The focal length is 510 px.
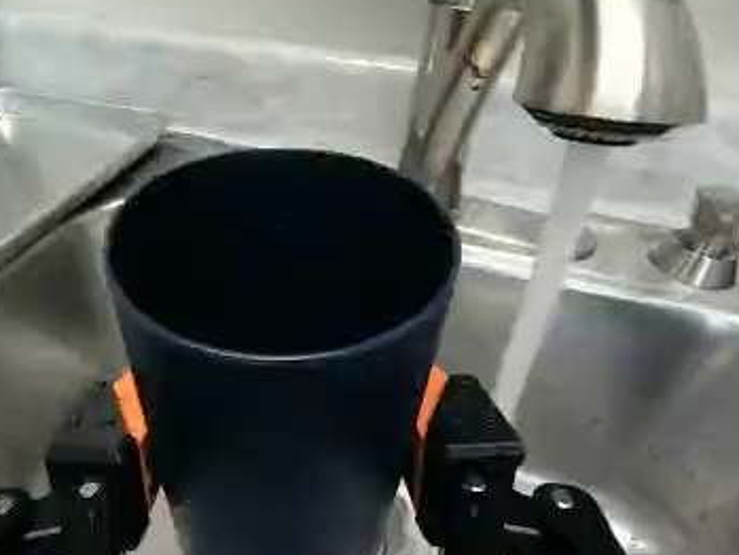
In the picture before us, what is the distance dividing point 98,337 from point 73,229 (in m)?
0.106

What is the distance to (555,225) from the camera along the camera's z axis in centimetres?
18.5

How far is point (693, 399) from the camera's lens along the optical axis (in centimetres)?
38.8

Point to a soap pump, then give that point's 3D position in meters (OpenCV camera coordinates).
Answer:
(716, 236), at (0.227, -0.027, 0.380)

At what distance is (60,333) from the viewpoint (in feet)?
1.200

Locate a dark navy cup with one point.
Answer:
(291, 395)

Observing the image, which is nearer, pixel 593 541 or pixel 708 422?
pixel 593 541

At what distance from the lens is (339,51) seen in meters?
0.456

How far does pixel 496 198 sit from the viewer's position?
1.478ft

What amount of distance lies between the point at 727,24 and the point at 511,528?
0.440 m

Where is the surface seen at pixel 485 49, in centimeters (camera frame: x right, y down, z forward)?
(5.9, -11.9, 27.8)

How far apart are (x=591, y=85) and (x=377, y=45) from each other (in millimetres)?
341

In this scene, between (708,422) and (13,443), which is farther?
(708,422)

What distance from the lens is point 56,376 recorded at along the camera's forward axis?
373 mm

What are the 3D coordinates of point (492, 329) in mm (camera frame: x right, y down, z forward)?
(89, 40, 404)

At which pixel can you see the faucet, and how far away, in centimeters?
(613,34), 15.7 centimeters

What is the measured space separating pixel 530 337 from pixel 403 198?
92 millimetres

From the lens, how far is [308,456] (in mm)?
106

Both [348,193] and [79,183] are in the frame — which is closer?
[348,193]

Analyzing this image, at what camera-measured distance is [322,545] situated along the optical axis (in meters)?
0.131
